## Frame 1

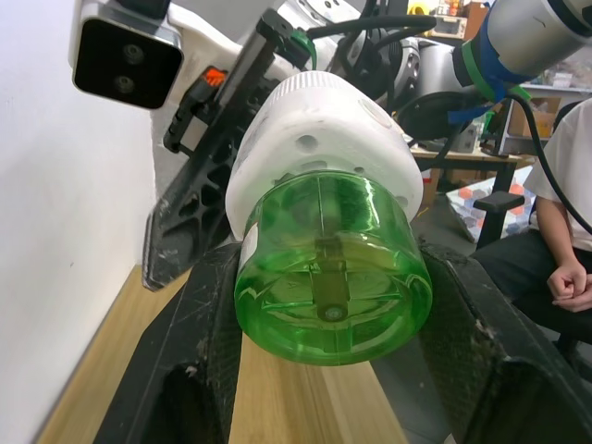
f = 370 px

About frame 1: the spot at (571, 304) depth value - 0.87 m
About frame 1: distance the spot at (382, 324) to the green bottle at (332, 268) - 0.02 m
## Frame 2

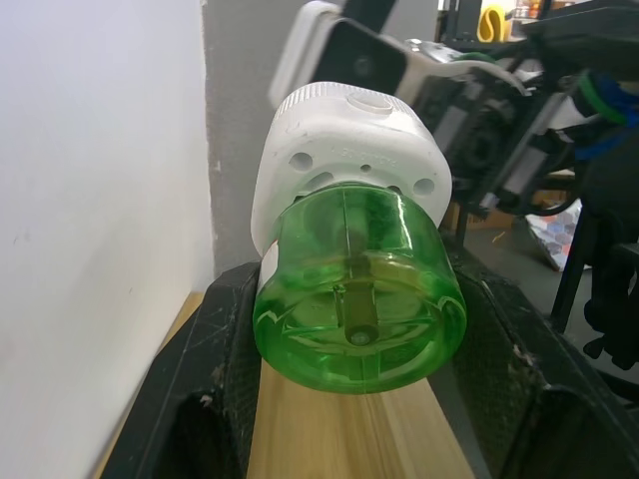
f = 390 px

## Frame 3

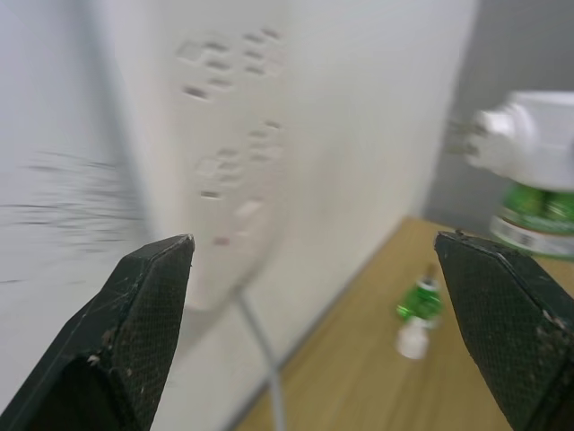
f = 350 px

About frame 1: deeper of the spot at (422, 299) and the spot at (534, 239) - the spot at (534, 239)
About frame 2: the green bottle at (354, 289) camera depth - 0.07 m
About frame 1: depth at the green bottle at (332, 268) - 0.07 m
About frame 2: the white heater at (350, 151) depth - 0.09 m
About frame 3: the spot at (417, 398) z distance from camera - 0.34 m
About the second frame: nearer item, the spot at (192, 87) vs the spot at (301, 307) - the spot at (301, 307)
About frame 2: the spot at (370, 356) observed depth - 0.08 m
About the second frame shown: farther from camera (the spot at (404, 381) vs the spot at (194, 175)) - the spot at (194, 175)
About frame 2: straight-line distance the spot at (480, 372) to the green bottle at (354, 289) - 0.03 m
